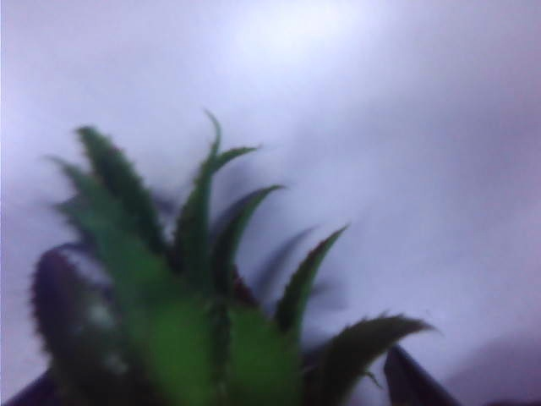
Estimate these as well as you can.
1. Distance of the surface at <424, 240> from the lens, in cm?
12.3 centimetres
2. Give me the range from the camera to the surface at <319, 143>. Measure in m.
0.110 metres
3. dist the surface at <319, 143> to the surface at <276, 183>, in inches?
0.7 inches
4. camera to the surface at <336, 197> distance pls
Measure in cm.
11.4 centimetres
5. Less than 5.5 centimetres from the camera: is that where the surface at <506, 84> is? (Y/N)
N
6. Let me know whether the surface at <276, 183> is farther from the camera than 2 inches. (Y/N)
Y
